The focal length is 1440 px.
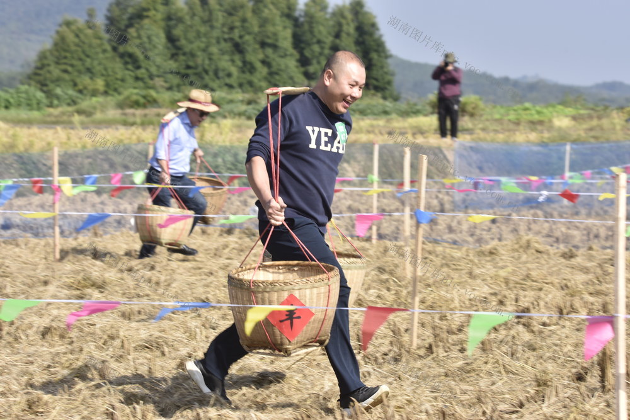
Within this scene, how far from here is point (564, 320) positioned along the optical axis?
1068 cm

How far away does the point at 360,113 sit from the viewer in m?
62.1

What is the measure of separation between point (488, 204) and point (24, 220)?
7485 mm

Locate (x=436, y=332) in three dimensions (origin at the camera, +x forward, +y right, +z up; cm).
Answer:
(1003, 85, -85)

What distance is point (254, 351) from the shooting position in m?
6.91

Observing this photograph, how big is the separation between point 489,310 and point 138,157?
1438cm

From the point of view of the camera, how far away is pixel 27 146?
86.6 ft

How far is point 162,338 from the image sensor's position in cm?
979

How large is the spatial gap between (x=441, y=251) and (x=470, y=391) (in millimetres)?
8413

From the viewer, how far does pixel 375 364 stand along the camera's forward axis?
909cm

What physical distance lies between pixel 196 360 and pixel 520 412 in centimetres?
172

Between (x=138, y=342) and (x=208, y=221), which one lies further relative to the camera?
(x=208, y=221)

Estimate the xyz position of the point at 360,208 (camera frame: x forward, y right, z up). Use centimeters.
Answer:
(2167, 69, 2)

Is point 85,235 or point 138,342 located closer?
point 138,342

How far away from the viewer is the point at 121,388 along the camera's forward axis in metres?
8.05

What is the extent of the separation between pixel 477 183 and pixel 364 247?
373cm

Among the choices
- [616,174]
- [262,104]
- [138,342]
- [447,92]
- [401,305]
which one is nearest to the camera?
[616,174]

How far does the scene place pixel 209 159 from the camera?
25.5 metres

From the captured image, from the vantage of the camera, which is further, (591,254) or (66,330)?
(591,254)

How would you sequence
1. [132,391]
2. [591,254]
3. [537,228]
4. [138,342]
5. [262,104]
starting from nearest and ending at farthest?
[132,391]
[138,342]
[591,254]
[537,228]
[262,104]

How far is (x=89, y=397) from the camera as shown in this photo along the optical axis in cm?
782

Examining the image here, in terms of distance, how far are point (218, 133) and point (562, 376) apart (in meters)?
22.5

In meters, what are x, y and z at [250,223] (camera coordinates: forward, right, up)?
(20.09, -0.90, -0.19)
